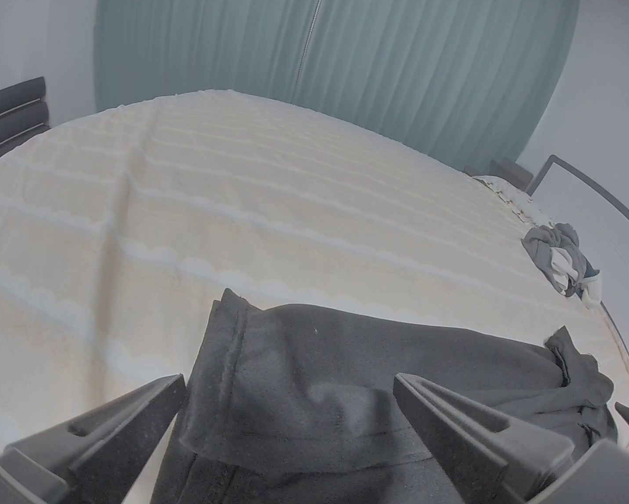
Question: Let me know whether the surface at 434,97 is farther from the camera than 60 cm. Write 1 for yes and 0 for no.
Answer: 1

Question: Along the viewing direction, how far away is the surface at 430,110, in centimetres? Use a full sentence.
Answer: Along the camera's viewing axis, the surface at 430,110 is 128.0 cm out.

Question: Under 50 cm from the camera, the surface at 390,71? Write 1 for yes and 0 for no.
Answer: 0

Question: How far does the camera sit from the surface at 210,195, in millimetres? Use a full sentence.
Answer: The depth of the surface at 210,195 is 217 mm.

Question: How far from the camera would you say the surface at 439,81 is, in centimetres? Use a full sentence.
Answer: The range from the camera to the surface at 439,81 is 115.4 cm.

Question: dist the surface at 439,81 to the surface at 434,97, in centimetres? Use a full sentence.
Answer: The surface at 439,81 and the surface at 434,97 are 11.3 cm apart.

